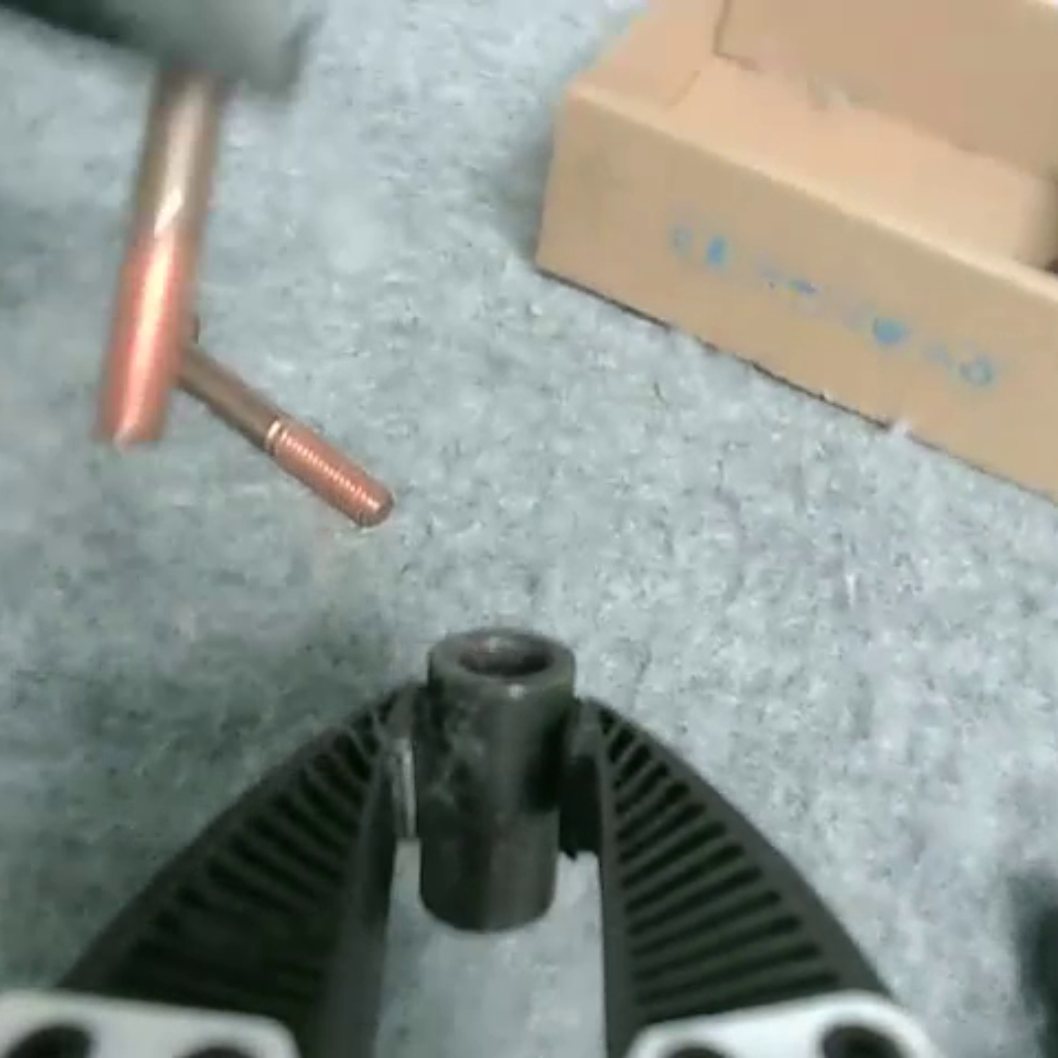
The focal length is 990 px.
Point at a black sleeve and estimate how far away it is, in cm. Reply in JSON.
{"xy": [490, 761], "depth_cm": 11.4}
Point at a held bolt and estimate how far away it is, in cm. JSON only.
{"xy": [155, 261], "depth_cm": 12.6}
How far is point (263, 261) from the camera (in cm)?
26.0
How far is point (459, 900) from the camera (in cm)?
11.8
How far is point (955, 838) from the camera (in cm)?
18.8
